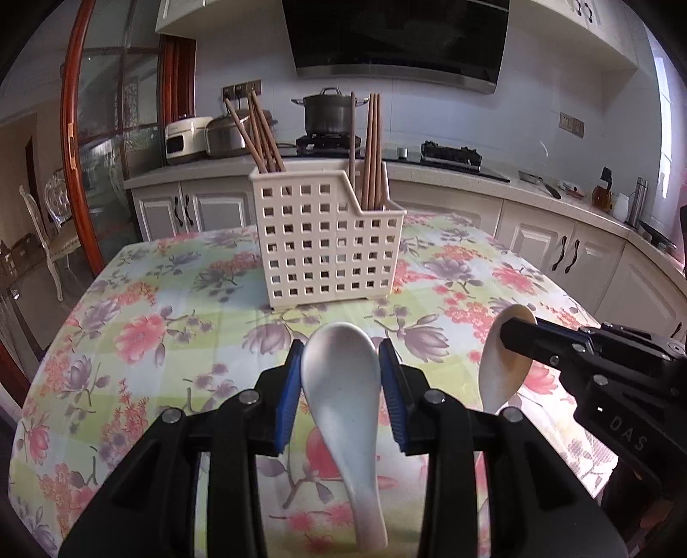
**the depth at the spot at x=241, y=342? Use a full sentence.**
From the lens, the spot at x=241, y=342 is about 245 millimeters away.

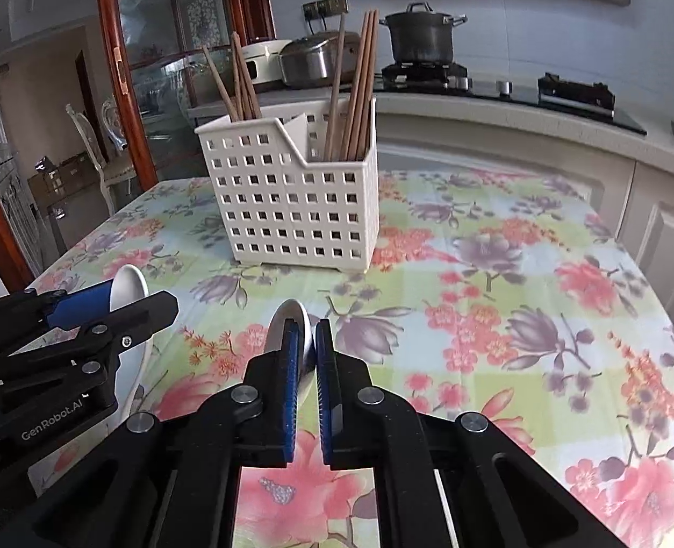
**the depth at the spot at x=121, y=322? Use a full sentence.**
From the lens, the spot at x=121, y=322 is about 121 millimeters away.

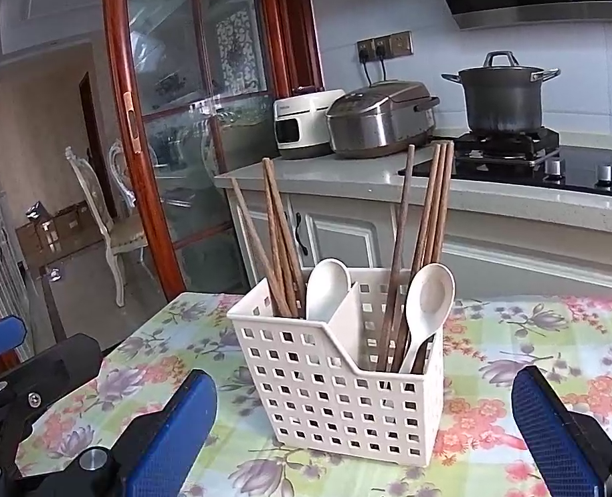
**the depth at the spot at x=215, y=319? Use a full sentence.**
From the lens, the spot at x=215, y=319 is about 623 millimeters away.

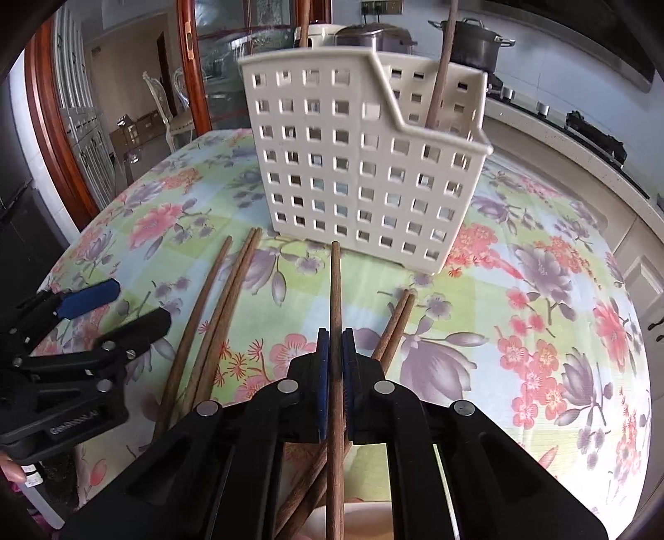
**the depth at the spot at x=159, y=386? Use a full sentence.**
From the lens, the spot at x=159, y=386 is about 131 millimeters away.

